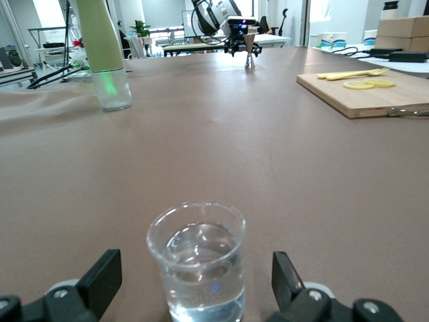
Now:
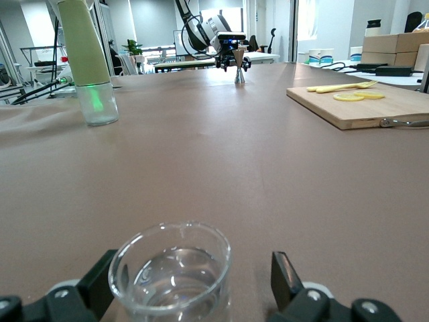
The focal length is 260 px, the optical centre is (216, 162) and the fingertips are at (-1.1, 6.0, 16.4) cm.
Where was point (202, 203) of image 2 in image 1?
[215, 186]
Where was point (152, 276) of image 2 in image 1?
[179, 245]
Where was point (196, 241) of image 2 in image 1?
[215, 218]
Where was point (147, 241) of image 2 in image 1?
[175, 216]
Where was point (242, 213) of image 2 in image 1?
[252, 196]
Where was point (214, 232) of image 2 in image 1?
[230, 210]
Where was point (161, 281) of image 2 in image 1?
[185, 251]
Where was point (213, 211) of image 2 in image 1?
[226, 194]
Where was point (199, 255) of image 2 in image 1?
[219, 230]
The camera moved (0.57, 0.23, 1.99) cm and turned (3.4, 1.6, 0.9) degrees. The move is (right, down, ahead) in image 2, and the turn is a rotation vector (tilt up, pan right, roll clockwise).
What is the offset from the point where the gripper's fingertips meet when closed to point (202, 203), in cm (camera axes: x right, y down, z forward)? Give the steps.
Same point in image 1: (215, 186)
Lens distortion: small
Corrected for the turn = (215, 186) rotated by (-3.4, -1.6, -0.9) degrees = (208, 202)
Disparity in x = 208 - 202 = 6 px, too small to triangulate
Depth ~ 24.8 cm
Right of the camera = (x - centre x) * depth / focal length = (202 - 216) * 24.8 / 260 = -1.3 cm
Down from the camera = (y - centre y) * depth / focal length = (203 - 162) * 24.8 / 260 = 3.9 cm
Offset = (right, down, depth) - fingertips = (-1.3, 3.9, 24.8) - (-1.1, 6.0, 16.4) = (-0.2, -2.1, 8.4) cm
If I closed now, would that point be between the fingertips? no
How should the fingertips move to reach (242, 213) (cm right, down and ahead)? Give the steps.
Same point in image 1: (252, 196)
Lens distortion: small
Corrected for the turn = (252, 196) rotated by (-3.4, -1.6, -0.9) degrees = (246, 211)
Disparity in x = 246 - 242 = 4 px, too small to triangulate
Depth ~ 22.9 cm
Right of the camera = (x - centre x) * depth / focal length = (242 - 216) * 22.9 / 260 = 2.3 cm
Down from the camera = (y - centre y) * depth / focal length = (213 - 162) * 22.9 / 260 = 4.5 cm
Offset = (right, down, depth) - fingertips = (2.3, 4.5, 22.9) - (-1.1, 6.0, 16.4) = (3.4, -1.5, 6.5) cm
If I closed now, would that point be between the fingertips? no
